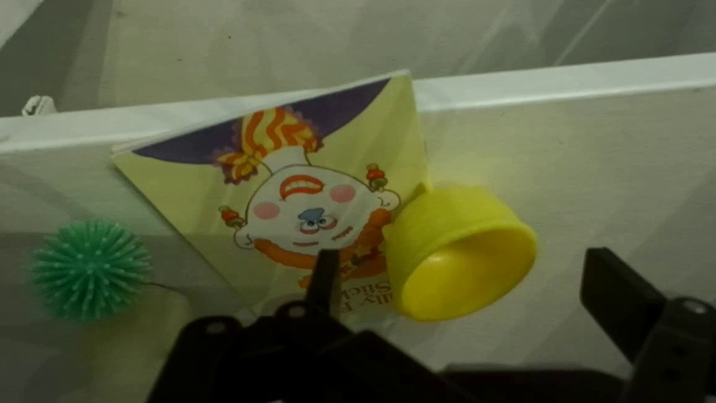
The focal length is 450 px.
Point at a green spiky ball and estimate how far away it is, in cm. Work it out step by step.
Pixel: (91, 268)
Endpoints: (73, 223), (107, 316)
Apparent size = √((107 - 73)² + (316 - 223)²) = 99 px
Real size ≈ 3.7 cm
Distance = focal length × real size / apparent size = 450 × 3.7 / 99 = 16.8 cm
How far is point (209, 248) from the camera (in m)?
0.193
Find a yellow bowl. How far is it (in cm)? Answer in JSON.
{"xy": [460, 253], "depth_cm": 18.4}
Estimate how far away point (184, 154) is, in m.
0.154
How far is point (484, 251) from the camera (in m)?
0.180
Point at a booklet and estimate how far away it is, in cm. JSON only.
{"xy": [302, 194], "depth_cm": 17.7}
